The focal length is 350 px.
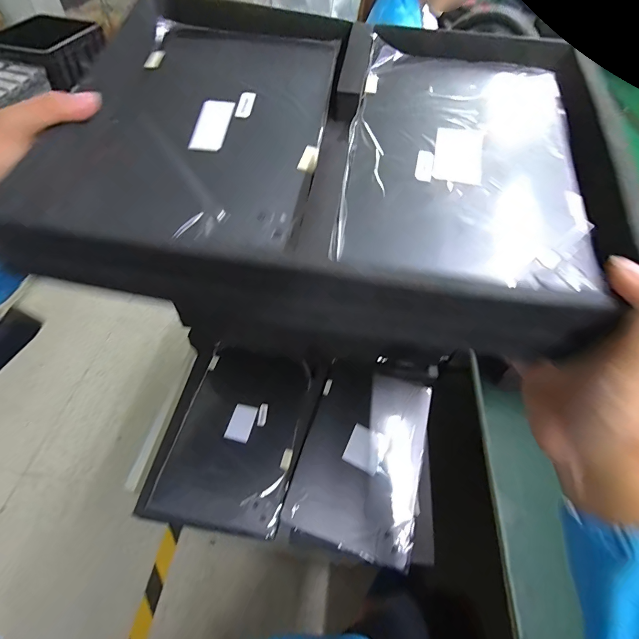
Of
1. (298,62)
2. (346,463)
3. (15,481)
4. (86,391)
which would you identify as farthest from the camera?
(86,391)

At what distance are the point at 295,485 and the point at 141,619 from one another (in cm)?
74.2

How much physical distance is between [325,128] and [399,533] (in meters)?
0.472

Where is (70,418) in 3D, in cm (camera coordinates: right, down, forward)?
(-79.5, 31.5, 112.8)

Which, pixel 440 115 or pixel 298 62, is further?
pixel 298 62

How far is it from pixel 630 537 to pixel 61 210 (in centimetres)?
39.7

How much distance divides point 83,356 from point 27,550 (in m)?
0.578

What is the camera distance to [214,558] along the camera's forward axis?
0.940 meters

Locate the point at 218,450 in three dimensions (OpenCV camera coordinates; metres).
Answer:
(-0.145, 0.187, 0.503)

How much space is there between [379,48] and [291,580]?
1.094 metres

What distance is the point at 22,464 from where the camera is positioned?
1022 millimetres

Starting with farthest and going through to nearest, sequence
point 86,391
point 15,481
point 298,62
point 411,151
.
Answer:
1. point 86,391
2. point 15,481
3. point 298,62
4. point 411,151

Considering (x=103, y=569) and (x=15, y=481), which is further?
(x=15, y=481)

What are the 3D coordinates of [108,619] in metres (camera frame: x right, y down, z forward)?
(-0.505, 0.718, 0.846)

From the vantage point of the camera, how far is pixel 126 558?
3.024 feet

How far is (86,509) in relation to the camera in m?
0.991

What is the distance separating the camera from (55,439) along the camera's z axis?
1085 millimetres

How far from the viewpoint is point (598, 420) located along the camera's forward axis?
0.209m

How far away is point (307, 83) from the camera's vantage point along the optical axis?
32.1 cm

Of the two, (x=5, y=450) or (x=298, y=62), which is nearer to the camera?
(x=298, y=62)

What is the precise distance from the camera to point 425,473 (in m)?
0.511

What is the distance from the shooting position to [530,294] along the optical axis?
0.640 feet

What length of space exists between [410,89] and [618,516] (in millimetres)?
348
